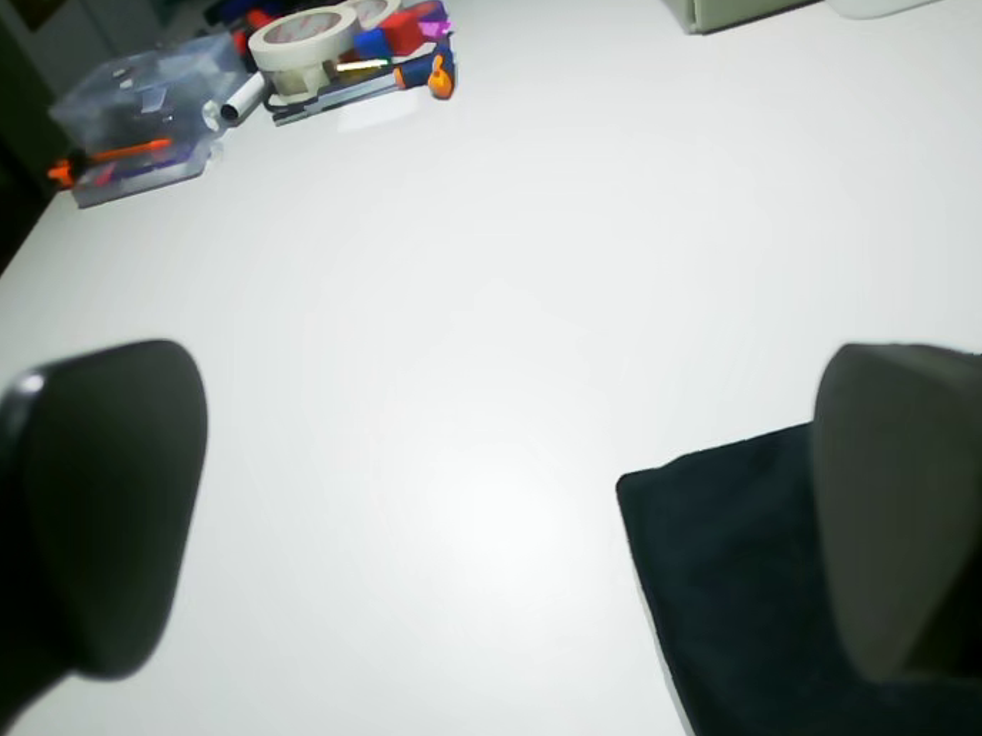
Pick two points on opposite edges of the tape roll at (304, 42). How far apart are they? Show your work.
True span ≈ 10.6 cm
Edge pixels: (264, 73), (358, 25)
Span in the image = √((358 − 264)² + (73 − 25)²) = 106 px
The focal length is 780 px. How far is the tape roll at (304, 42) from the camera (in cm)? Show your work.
Depth = focal length × true span / span in the image = 780 × 10.6 / 106 = 78.0 cm
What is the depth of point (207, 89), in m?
0.78
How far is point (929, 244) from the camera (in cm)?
38.8
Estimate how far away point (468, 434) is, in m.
0.40
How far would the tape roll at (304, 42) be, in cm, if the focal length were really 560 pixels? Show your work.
Depth = focal length × true span / span in the image = 560 × 10.6 / 106 = 56.0 cm
